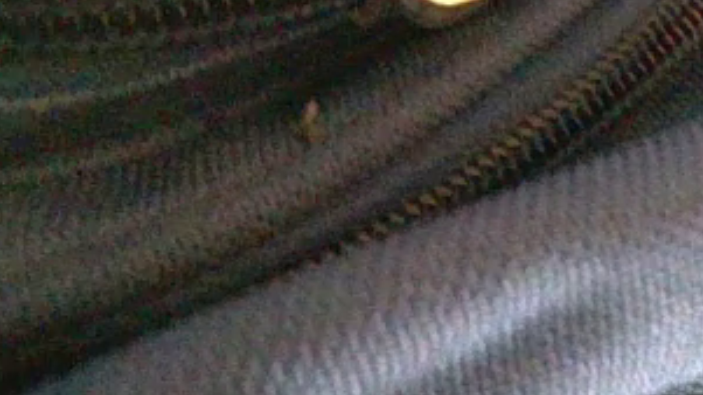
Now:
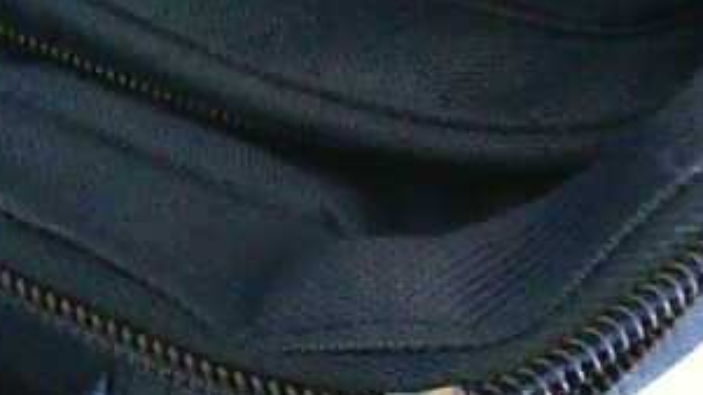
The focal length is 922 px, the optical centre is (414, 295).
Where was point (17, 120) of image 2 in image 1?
out of view
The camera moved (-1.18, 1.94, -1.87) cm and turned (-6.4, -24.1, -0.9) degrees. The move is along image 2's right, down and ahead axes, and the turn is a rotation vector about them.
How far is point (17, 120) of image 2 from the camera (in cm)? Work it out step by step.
Match in image 1: out of view, so can't triangulate
Depth ≈ 16.0 cm
